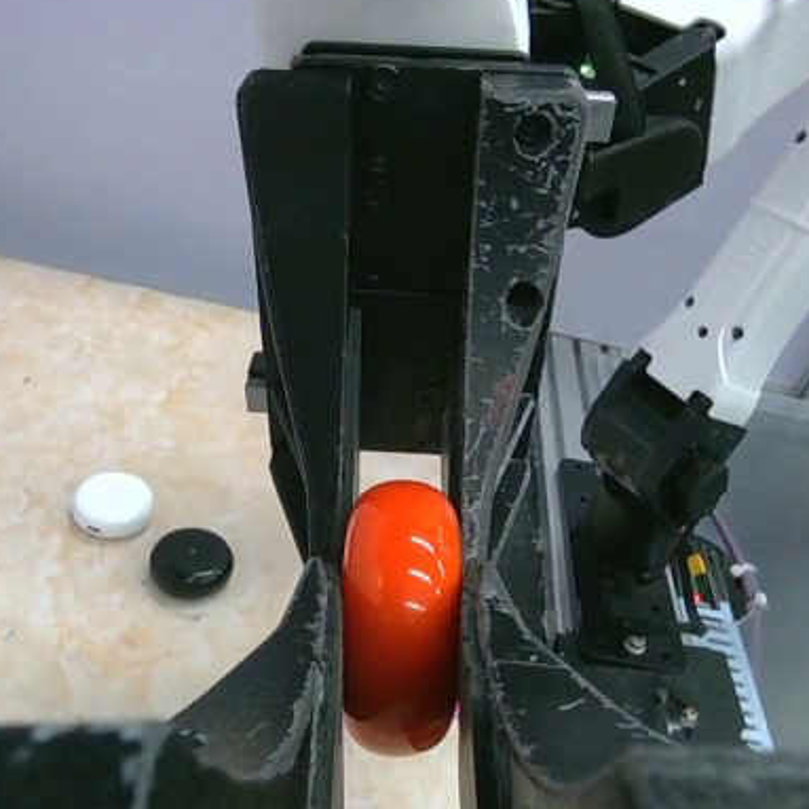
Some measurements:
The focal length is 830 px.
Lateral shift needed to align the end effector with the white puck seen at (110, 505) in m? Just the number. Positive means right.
-0.185
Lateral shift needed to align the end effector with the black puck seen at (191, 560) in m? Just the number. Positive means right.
-0.129
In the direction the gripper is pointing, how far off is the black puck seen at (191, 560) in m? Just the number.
0.193
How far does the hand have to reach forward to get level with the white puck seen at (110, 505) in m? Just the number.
0.229
